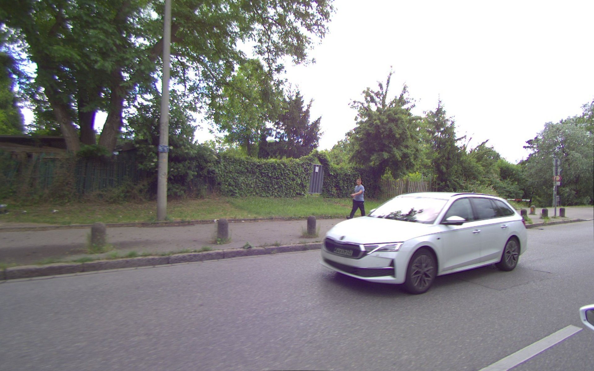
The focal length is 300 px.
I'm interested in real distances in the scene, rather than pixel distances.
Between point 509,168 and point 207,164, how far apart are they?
137 feet

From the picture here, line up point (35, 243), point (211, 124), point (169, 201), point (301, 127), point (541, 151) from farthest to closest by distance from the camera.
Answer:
point (541, 151) > point (301, 127) > point (211, 124) > point (169, 201) > point (35, 243)

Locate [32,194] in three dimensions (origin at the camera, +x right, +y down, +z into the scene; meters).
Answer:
(-8.64, 0.20, 9.86)

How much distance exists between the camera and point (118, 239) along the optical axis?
712 centimetres

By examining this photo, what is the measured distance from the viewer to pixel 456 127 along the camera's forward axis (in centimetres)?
2936

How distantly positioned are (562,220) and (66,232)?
67.3 ft

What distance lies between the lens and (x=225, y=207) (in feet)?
41.3

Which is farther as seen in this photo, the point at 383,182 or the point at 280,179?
the point at 383,182

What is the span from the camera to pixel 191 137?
12.8m

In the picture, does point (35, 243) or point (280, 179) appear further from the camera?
point (280, 179)

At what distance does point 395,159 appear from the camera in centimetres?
2017

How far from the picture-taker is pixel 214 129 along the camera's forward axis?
2058 cm

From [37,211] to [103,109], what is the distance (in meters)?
4.10

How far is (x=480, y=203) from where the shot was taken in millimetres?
6008

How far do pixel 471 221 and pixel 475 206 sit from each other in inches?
34.3

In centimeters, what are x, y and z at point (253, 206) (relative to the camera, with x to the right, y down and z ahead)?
(-193, 77, 1294)

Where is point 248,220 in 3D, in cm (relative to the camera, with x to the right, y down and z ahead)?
(-176, 110, 1064)

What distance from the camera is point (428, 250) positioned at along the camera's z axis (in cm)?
464

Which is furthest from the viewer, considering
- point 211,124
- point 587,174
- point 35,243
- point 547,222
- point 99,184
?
point 587,174

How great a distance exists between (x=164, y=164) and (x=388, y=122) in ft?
49.1

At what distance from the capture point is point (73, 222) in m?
8.67

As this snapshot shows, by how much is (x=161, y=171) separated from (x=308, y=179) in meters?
9.96
